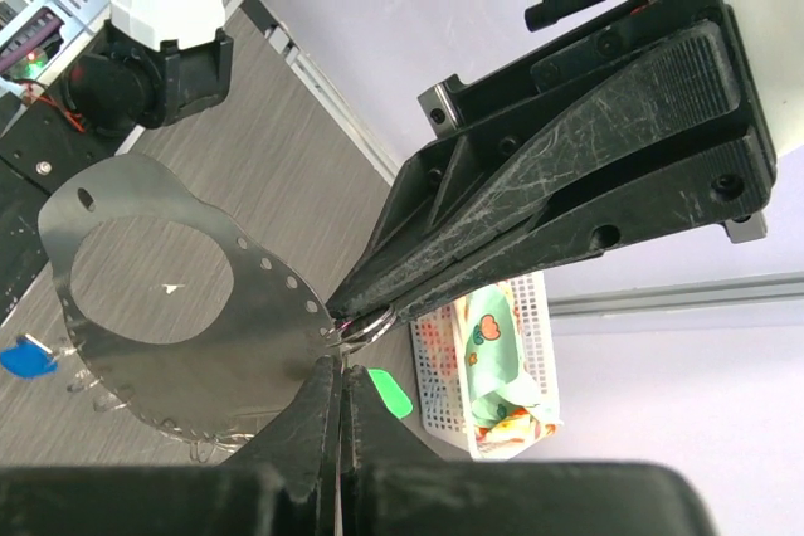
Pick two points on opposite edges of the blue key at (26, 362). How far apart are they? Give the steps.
Physical size ≈ 3.1 cm
Edge pixels: (20, 377), (38, 340)
Size in the image = √((38 − 20)² + (377 − 340)²) = 41 px
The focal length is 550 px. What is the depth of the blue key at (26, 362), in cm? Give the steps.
Depth = focal length × physical size / size in the image = 550 × 3.1 / 41 = 41.6 cm
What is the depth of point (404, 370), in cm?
75.3
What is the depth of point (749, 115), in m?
0.141
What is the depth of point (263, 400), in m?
0.172
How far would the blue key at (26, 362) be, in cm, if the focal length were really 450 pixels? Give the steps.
Depth = focal length × physical size / size in the image = 450 × 3.1 / 41 = 34.0 cm
